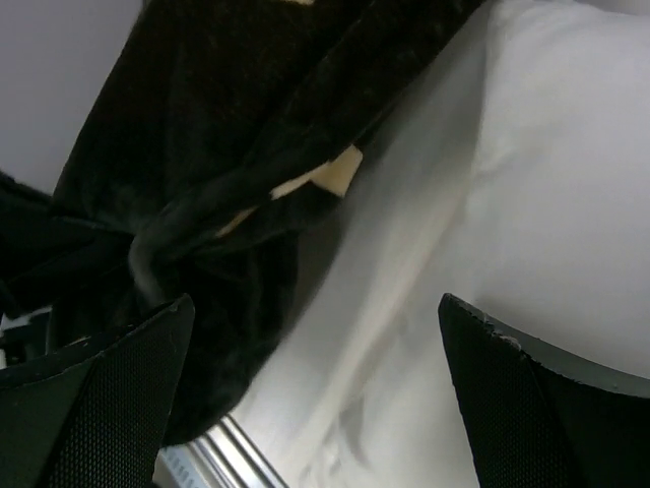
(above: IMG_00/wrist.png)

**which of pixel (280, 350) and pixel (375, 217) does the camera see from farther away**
Pixel (280, 350).

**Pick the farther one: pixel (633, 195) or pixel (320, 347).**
Pixel (320, 347).

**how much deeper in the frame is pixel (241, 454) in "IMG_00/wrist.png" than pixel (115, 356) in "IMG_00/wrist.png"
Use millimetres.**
About 330 millimeters.

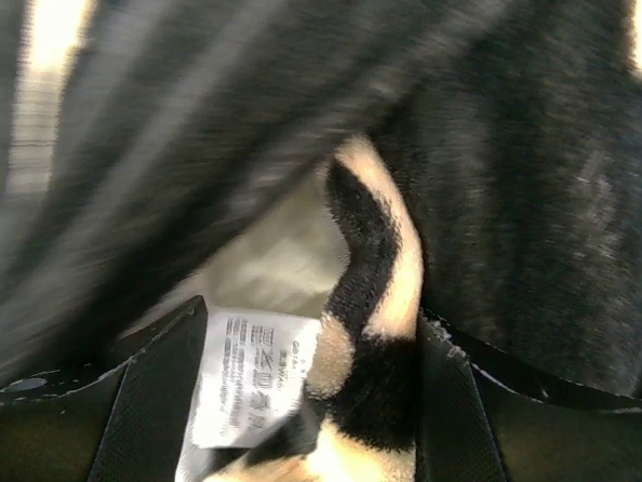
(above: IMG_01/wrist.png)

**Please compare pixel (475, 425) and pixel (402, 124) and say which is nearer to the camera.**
Pixel (475, 425).

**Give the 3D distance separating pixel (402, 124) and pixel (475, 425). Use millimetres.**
About 82 millimeters.

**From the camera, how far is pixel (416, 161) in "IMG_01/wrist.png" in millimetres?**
About 125 millimeters.

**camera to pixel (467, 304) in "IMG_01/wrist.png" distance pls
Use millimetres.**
About 127 millimeters.

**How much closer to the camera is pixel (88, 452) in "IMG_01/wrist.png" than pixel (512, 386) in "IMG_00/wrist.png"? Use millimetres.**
21 millimeters.

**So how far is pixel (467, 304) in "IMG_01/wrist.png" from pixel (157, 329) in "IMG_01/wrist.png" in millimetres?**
About 89 millimeters.

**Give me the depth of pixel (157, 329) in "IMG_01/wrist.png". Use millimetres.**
About 110 millimeters.

